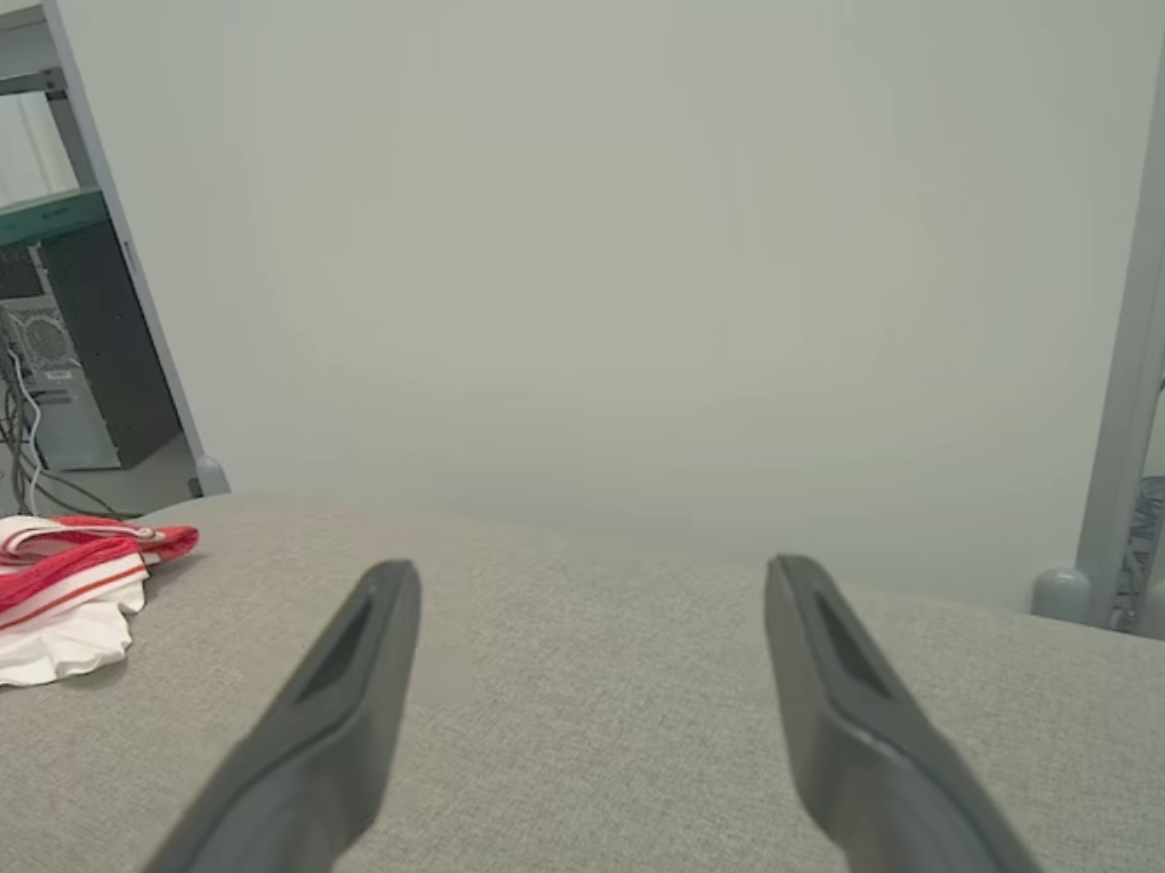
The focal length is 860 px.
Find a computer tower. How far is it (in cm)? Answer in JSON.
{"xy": [53, 286], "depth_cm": 157.4}
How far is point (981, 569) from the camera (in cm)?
69.1
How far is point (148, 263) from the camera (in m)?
0.958
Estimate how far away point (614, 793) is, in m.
0.323
